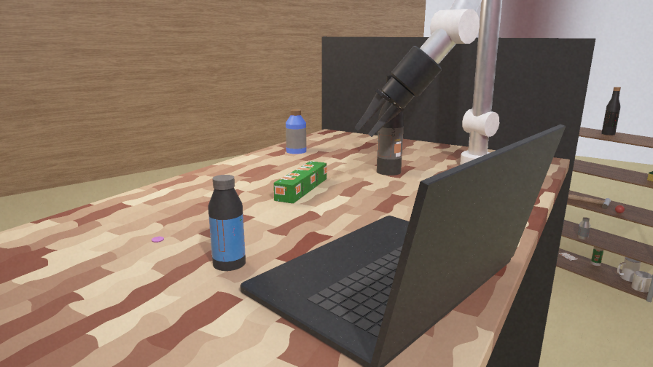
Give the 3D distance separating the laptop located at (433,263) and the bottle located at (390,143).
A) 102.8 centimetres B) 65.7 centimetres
B)
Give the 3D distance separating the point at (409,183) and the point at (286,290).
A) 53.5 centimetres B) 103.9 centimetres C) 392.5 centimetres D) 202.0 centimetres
A)
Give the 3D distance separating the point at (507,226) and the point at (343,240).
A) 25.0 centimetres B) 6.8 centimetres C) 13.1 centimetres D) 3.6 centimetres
A)
